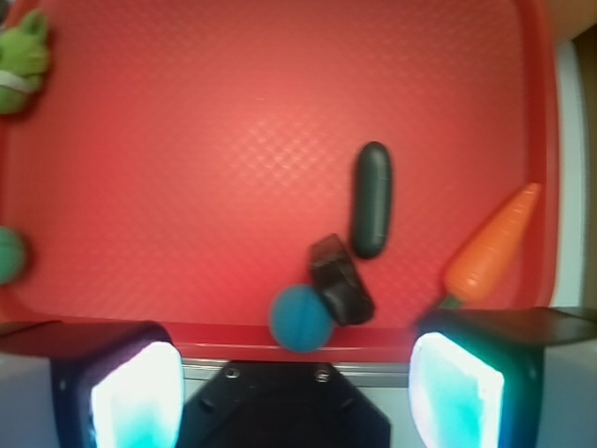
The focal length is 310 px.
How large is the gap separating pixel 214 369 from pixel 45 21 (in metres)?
0.287

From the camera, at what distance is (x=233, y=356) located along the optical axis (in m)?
0.206

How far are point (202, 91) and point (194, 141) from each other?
0.036 metres

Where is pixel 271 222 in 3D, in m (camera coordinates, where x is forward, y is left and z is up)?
(0.217, 0.019, 0.001)

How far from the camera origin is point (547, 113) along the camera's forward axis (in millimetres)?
212

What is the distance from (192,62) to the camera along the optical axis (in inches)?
8.50

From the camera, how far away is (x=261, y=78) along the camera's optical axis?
218 millimetres

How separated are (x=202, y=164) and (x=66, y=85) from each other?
0.121 meters

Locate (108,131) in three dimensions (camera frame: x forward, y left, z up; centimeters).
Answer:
(21.2, 13.6, 6.6)

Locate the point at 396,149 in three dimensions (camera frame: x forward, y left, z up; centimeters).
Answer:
(22.2, -6.9, 5.3)

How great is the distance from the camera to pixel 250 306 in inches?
8.54

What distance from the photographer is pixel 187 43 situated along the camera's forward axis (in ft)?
0.708

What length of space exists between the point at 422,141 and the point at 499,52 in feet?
0.317

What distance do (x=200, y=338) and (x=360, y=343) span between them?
11.0cm

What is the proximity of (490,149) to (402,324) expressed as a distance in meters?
0.143

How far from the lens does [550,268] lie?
208mm

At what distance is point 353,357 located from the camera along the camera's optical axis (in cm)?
20.9

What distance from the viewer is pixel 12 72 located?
186 millimetres
